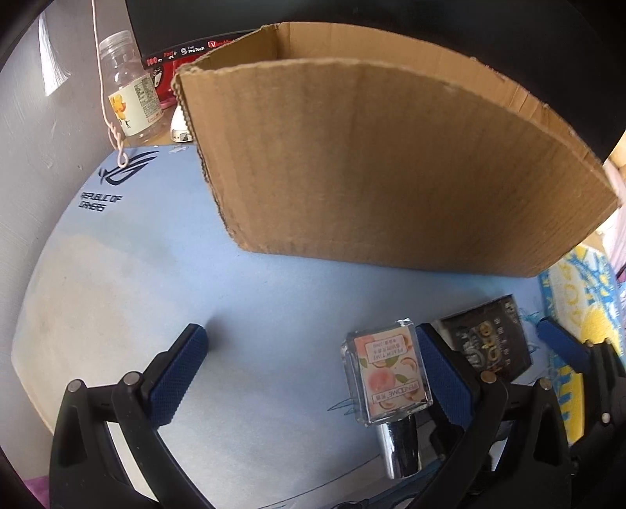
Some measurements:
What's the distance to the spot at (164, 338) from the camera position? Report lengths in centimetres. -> Around 11.2 cm.
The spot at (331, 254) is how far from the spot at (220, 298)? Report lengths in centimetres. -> Around 6.5 cm.
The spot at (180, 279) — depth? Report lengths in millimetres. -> Around 130 mm.
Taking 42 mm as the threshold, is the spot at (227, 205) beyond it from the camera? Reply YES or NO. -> YES.
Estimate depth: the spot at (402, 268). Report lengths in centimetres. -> Around 13.6 cm.
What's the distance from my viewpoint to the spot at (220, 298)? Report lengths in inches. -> Around 4.9 in.
